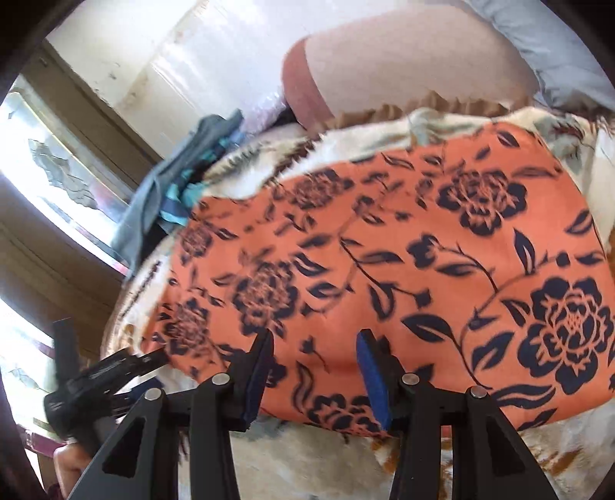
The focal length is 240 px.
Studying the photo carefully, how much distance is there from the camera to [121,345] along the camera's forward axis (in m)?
0.40

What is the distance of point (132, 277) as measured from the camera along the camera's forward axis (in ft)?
1.85

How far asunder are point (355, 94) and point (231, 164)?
1.043 ft

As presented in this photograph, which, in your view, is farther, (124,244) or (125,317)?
(124,244)

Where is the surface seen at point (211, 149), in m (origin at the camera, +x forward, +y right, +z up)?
(0.565, -0.287, 0.346)

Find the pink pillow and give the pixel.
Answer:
[404, 65]

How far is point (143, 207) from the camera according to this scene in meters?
0.46

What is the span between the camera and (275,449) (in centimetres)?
15.3

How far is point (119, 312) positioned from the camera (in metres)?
0.49

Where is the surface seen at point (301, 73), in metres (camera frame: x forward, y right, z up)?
(0.394, -0.024, 0.446)

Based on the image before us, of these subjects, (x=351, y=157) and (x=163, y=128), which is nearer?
(x=351, y=157)

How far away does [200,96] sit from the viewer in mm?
707

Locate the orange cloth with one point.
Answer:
(404, 246)

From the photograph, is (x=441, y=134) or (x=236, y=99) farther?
(x=236, y=99)

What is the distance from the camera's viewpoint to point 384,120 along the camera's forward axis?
1.073 ft

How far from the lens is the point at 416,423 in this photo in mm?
50

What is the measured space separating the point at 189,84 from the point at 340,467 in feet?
3.86

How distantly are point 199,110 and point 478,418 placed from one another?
1.18 m

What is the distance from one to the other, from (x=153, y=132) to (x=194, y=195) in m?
0.86
